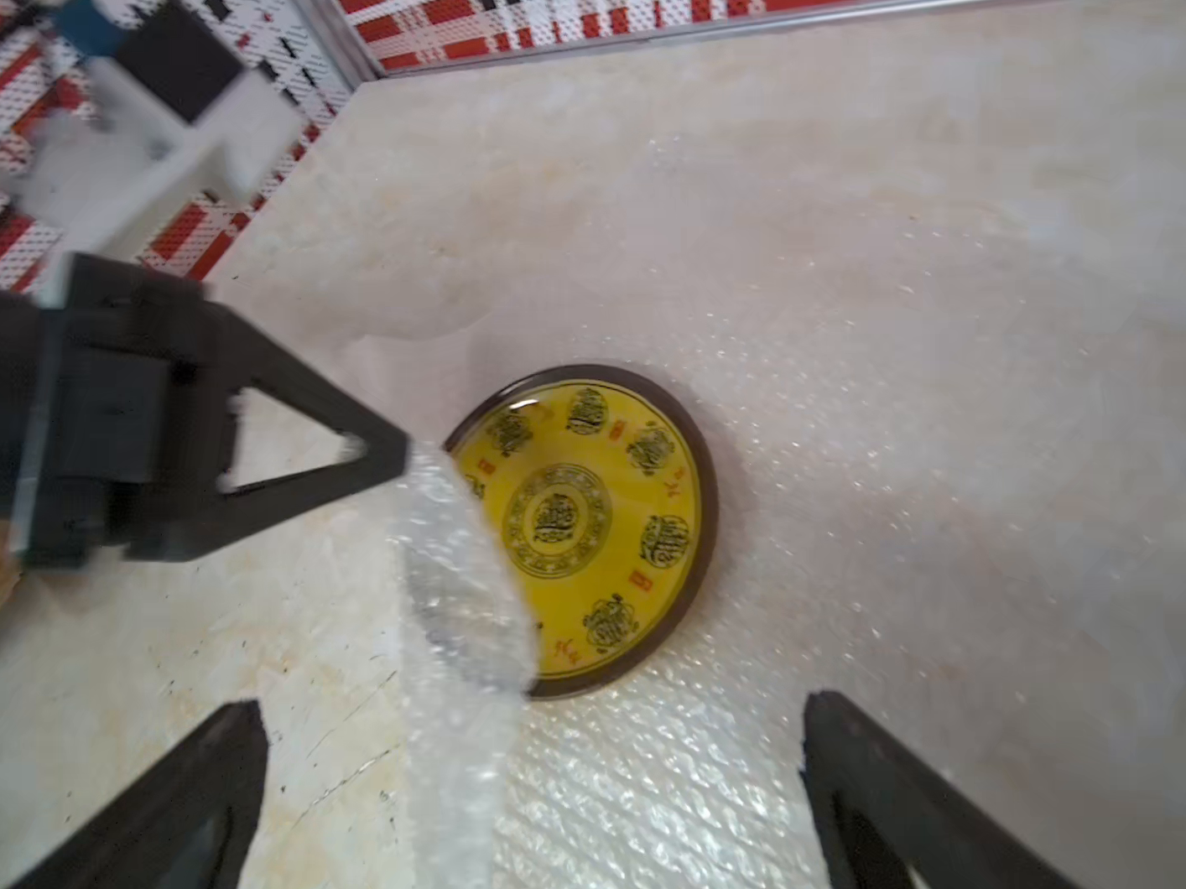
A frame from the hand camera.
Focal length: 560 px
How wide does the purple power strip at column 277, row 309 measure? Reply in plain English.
This image doesn't seem to have a purple power strip in it.
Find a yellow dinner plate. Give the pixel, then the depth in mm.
column 593, row 532, 263mm
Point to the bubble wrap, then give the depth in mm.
column 637, row 810, 208mm
